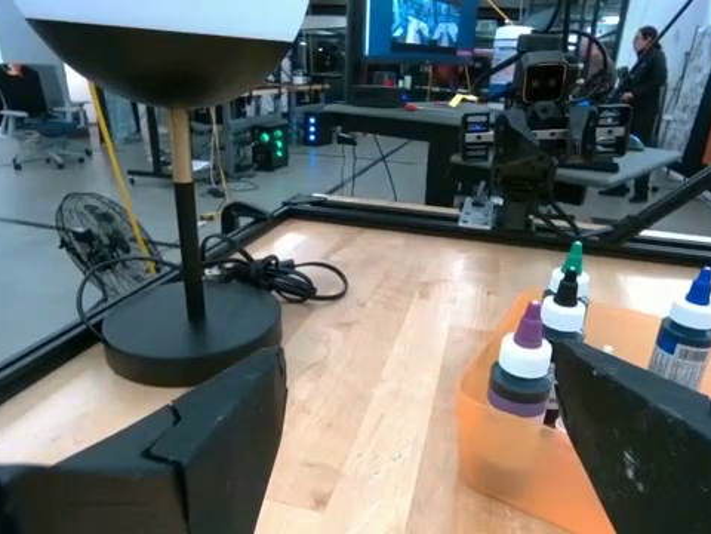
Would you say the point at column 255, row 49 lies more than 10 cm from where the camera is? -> yep
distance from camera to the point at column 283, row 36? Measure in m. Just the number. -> 0.313
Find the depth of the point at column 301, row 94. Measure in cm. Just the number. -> 446.6
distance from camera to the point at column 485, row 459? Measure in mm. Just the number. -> 274
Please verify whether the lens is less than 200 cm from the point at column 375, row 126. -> yep
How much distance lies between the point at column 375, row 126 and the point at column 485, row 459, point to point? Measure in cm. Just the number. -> 103.8
